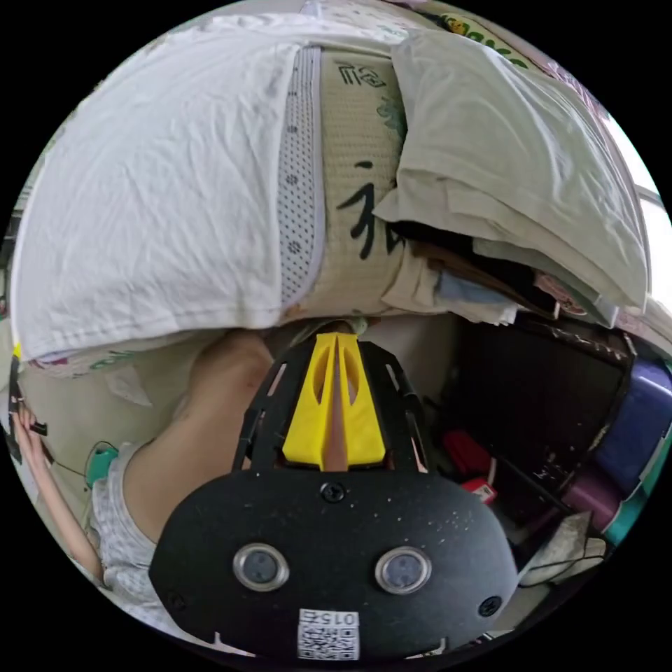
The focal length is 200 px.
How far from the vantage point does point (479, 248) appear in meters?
0.155

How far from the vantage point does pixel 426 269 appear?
20.8cm

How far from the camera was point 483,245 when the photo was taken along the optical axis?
0.151 meters

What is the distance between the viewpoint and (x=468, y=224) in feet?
0.444

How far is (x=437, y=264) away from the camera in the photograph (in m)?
0.202

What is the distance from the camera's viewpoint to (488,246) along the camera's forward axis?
0.488 feet

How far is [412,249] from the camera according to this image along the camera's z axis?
0.201 m

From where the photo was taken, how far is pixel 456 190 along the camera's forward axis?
0.126 m

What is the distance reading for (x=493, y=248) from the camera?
0.490ft
